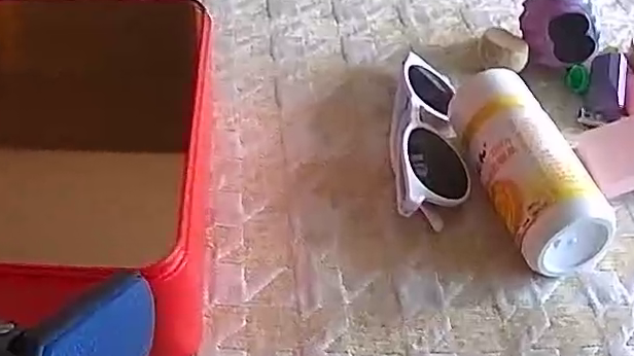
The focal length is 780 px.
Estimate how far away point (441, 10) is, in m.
0.516
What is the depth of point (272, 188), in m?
0.370
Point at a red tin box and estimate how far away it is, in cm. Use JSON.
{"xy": [1, 153], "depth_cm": 36.2}
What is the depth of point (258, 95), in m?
0.424
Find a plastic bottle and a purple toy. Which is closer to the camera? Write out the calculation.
Plastic bottle: at (544, 196), depth: about 32.7 cm
Purple toy: at (556, 19), depth: about 44.2 cm
Compare the depths: 32.7 < 44.2
Closer: plastic bottle
